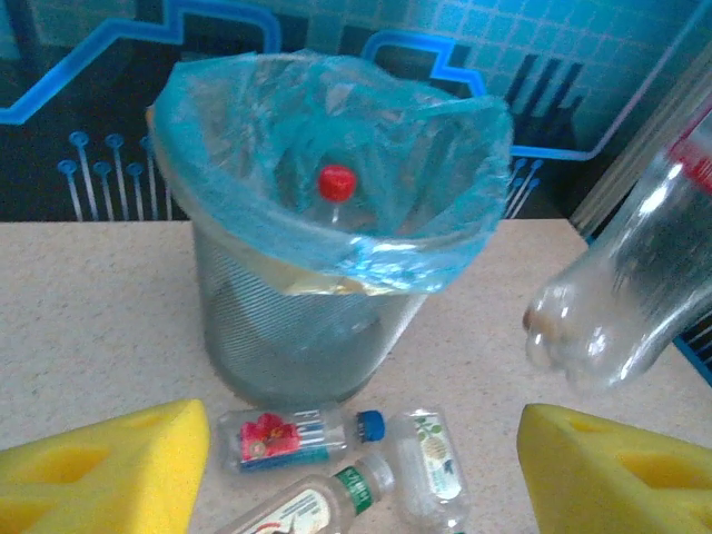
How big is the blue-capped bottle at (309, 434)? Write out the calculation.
Physical size: about 15.9 cm
Endpoints: (218, 443), (383, 428)
Apparent size = sqrt((383 - 218)^2 + (443 - 428)^2) = 166 px
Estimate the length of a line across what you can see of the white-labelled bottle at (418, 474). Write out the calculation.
Physical size: about 6.3 cm
Endpoints: (396, 480), (460, 465)
Apparent size = sqrt((460 - 396)^2 + (480 - 465)^2) = 66 px
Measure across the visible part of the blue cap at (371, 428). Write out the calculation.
Physical size: about 2.9 cm
Endpoints: (371, 411), (371, 441)
Apparent size = 441 - 411 = 30 px
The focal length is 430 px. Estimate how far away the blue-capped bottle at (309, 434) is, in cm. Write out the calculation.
Distance from the camera = focal length * physical size / apparent size = 430 * 15.9 / 166 = 41.2 cm
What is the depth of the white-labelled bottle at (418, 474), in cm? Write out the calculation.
Distance from the camera = focal length * physical size / apparent size = 430 * 6.3 / 66 = 41.0 cm
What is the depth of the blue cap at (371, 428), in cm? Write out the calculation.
Distance from the camera = focal length * physical size / apparent size = 430 * 2.9 / 30 = 41.6 cm
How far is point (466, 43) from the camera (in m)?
0.548
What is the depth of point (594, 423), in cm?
7.8
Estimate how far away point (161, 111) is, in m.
0.292
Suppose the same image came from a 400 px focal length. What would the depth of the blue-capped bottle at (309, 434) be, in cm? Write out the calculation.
Distance from the camera = focal length * physical size / apparent size = 400 * 15.9 / 166 = 38.3 cm
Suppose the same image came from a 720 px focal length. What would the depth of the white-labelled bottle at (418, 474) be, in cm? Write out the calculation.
Distance from the camera = focal length * physical size / apparent size = 720 * 6.3 / 66 = 68.7 cm
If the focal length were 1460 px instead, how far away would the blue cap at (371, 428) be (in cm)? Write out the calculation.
Distance from the camera = focal length * physical size / apparent size = 1460 * 2.9 / 30 = 141.1 cm
